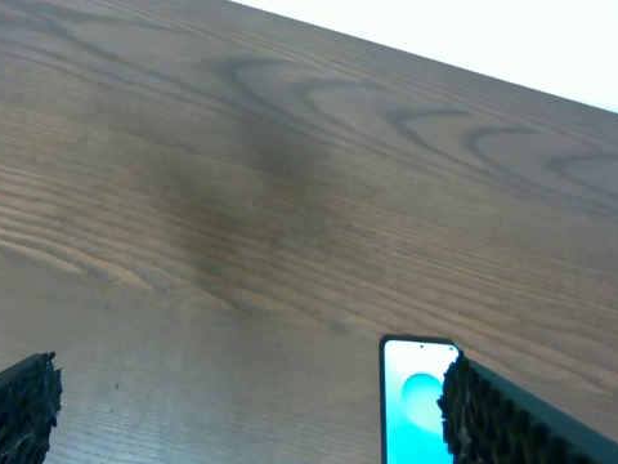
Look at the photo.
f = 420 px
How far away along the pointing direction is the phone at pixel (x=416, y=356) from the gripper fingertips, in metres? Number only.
0.218
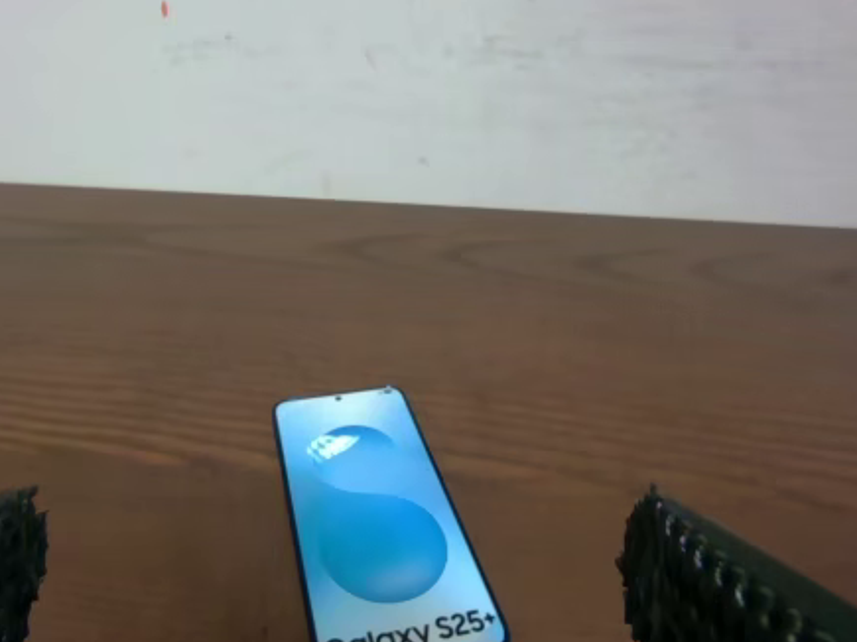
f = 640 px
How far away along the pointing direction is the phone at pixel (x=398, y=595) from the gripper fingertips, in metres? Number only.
0.108
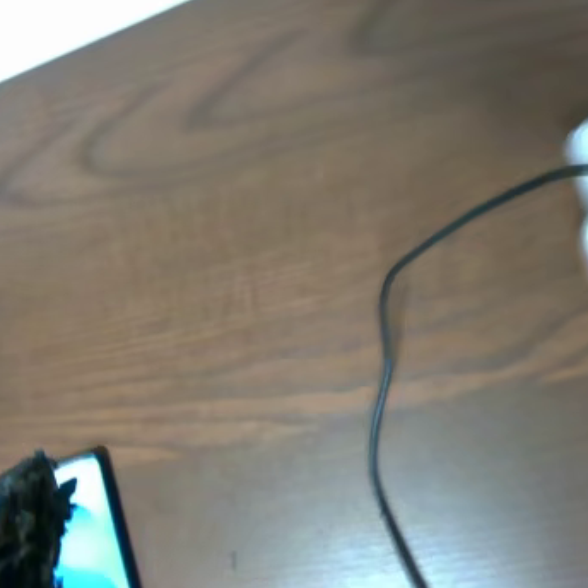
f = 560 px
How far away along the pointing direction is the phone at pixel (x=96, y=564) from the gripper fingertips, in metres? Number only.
0.202
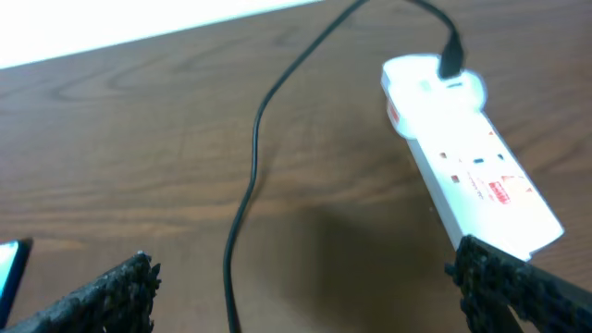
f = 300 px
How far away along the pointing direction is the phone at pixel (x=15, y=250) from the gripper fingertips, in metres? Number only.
0.140
